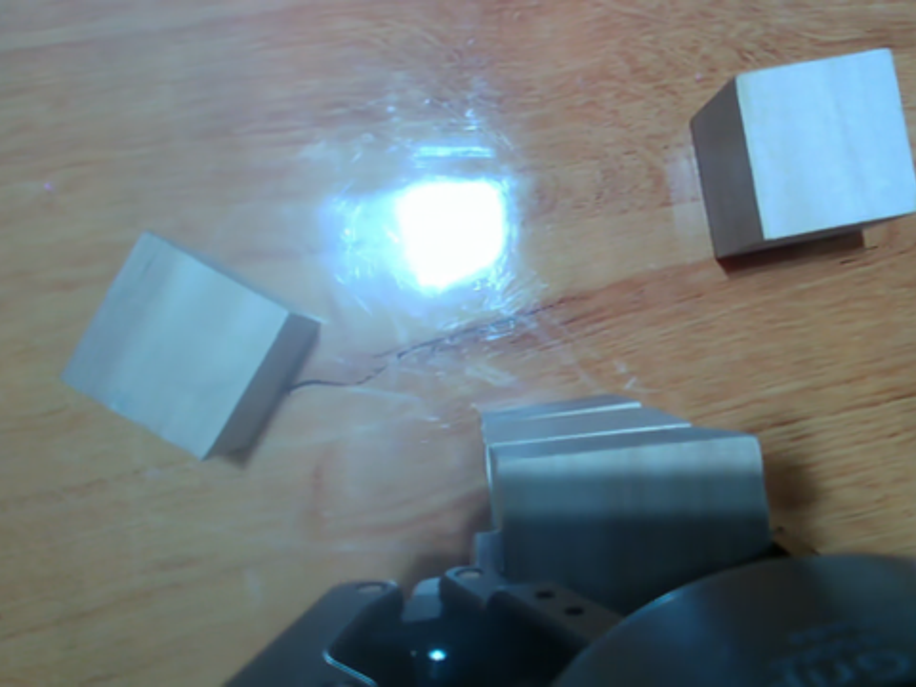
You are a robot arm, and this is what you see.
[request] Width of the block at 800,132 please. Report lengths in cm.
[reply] 7.7 cm
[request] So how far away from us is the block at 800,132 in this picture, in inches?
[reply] 12.2 in.
